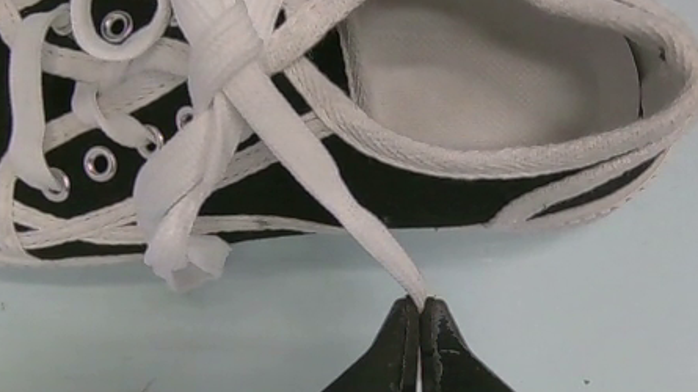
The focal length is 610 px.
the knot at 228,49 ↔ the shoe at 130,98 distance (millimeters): 41
